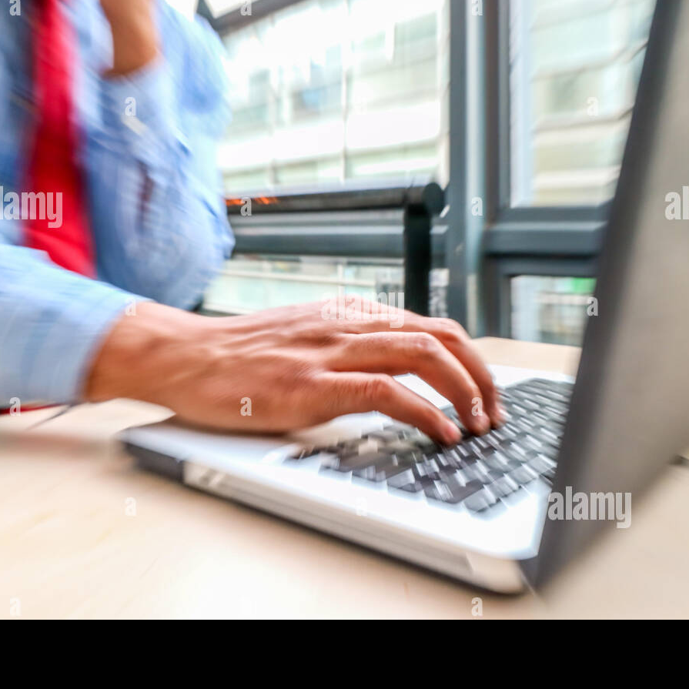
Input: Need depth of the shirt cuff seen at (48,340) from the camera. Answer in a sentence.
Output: From where the picture was taken, the shirt cuff seen at (48,340) is about 15.7 inches away.
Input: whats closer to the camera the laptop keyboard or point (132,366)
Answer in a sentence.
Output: Between point (132,366) and the laptop keyboard, the nearer to the camera turns out to be the laptop keyboard.
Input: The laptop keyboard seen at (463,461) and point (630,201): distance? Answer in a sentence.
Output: Going straight from the laptop keyboard seen at (463,461) to point (630,201) covers 5.8 inches.
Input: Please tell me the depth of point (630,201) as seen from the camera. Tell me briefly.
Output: Along the camera's viewing axis, point (630,201) is 8.6 inches out.
